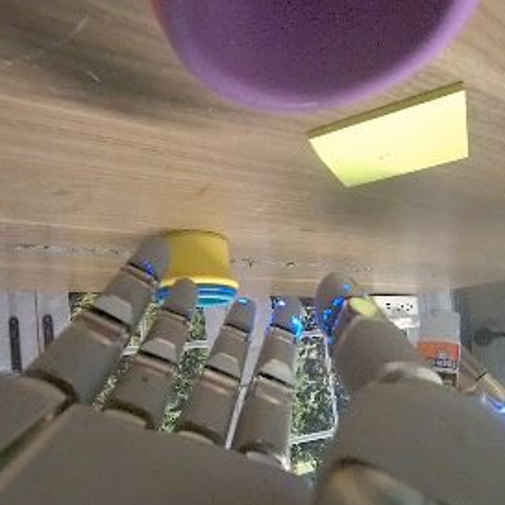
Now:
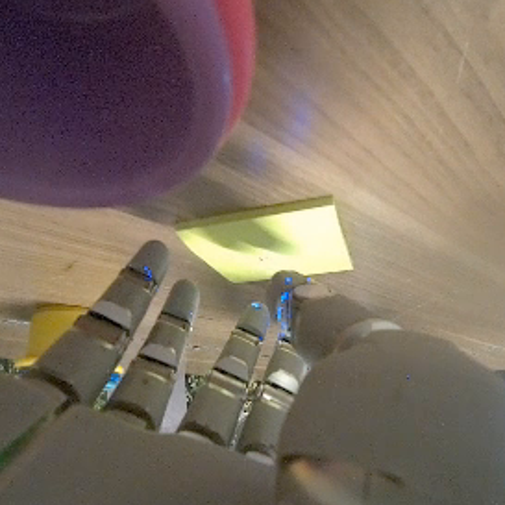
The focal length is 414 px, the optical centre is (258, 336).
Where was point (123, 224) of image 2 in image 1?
[261, 140]
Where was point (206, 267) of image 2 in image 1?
[327, 173]
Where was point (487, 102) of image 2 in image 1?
out of view
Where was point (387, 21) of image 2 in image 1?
out of view
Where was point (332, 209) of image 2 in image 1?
[461, 96]
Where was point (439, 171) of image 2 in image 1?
out of view
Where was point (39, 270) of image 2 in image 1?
[176, 197]
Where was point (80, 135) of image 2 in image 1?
[323, 51]
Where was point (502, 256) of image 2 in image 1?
out of view
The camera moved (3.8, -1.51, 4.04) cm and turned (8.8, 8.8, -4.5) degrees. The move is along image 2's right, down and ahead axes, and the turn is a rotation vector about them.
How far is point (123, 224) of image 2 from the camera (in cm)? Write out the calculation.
Same point in image 1: (261, 140)
Lens distortion: small, but non-square pixels can throw off triangulation
Estimated depth ≈ 20.3 cm
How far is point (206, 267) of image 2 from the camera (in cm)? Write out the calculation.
Same point in image 1: (327, 173)
Lens distortion: small, but non-square pixels can throw off triangulation
Estimated depth ≈ 25.7 cm
